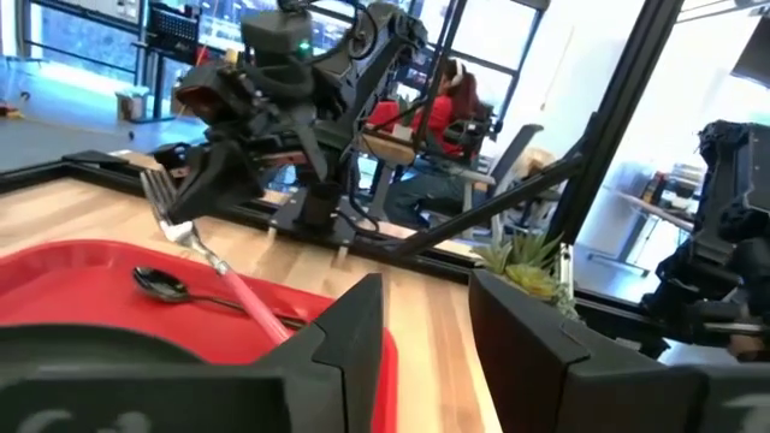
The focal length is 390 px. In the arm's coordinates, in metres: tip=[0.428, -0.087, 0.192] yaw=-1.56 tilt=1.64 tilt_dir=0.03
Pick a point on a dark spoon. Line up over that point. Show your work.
Dark spoon: at (181, 289)
Spot straight below the gripper: below the picture
Error right in the picture ≈ -0.169 m
Error up in the picture ≈ 0.250 m
Picture right, in the arm's axes = (cos(yaw), sin(yaw)) = (cos(-1.56), sin(-1.56)) = (0.011, -1.000)
Picture up, in the arm's axes = (-sin(yaw), cos(yaw)) = (1.000, 0.011)
Move = error right · picture right + error up · picture up = -0.169 · (0.011, -1.000) + 0.250 · (1.000, 0.011) = (0.248, 0.172) m
New position = tip + move = (0.428, -0.087) + (0.248, 0.172) = (0.676, 0.085) m
Distance to move = √(0.248² + 0.172²) = 0.302 m
Lined up before the move (within 0.02 m)? 0.302 ≥ 0.02, so no
